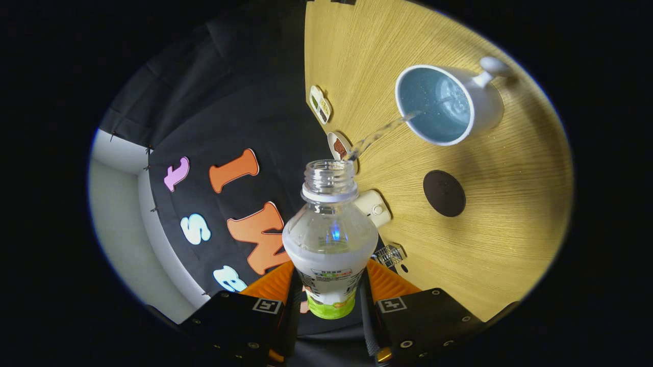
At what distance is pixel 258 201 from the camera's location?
2.552ft

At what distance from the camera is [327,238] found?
0.287ft

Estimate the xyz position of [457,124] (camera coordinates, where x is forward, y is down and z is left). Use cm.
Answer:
(14.8, -9.4, -15.9)

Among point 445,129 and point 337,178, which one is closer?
point 337,178

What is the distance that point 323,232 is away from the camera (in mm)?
89

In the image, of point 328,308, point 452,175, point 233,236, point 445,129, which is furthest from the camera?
point 233,236

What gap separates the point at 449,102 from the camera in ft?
0.472

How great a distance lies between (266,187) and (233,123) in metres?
0.538

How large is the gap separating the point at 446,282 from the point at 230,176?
1.102 meters

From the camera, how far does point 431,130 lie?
0.144 m

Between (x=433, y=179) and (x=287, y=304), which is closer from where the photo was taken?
(x=287, y=304)

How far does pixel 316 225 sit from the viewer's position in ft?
0.301

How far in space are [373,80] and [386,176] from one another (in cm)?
30.7

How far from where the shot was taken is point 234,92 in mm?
838

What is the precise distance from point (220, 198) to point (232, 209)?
11.1cm

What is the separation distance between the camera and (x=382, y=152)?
439 mm

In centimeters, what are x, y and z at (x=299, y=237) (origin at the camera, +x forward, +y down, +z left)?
(9.2, 3.1, 1.8)

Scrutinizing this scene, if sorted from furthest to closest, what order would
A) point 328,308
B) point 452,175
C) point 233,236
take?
1. point 233,236
2. point 452,175
3. point 328,308

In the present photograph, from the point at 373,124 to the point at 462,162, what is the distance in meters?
0.266

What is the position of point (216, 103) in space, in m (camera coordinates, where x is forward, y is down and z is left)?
(0.826, -0.719, 0.825)

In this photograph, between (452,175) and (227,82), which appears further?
(227,82)

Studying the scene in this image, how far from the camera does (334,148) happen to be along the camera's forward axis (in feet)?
2.337

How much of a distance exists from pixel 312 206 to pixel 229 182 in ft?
2.876
